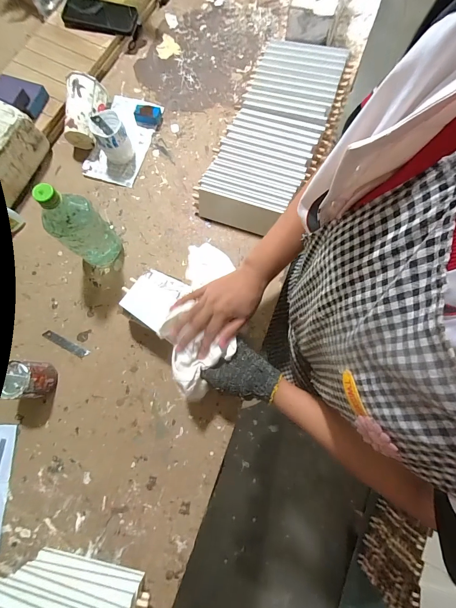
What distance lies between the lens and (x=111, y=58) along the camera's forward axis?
0.734m

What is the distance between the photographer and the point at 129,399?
0.531 m

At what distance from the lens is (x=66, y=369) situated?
0.550 meters

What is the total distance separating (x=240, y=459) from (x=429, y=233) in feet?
4.243

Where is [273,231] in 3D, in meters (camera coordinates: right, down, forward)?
(0.073, -0.117, 0.462)

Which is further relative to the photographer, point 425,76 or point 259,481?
point 259,481

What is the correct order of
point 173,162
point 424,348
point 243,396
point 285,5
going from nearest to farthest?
point 424,348 → point 243,396 → point 173,162 → point 285,5

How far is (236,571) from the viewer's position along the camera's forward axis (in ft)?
3.562

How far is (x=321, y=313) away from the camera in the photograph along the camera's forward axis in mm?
302

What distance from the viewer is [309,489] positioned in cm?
130.7

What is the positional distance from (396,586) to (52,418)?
1.124 metres

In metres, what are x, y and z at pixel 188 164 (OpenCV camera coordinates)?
(-0.091, -0.317, 0.654)

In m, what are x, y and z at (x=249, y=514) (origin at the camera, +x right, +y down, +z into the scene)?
(0.090, 0.879, 1.198)

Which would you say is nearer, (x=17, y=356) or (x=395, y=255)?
(x=395, y=255)

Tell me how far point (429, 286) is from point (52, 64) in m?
0.958

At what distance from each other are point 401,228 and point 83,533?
63.2 cm

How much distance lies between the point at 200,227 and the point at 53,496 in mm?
565

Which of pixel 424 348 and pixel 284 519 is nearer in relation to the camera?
pixel 424 348

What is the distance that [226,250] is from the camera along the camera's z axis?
590 mm

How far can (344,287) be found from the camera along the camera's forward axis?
0.256 metres

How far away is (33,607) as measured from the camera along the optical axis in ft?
1.223

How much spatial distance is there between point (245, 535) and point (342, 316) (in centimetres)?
129.1

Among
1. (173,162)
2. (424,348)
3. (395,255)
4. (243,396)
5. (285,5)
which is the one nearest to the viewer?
(424,348)
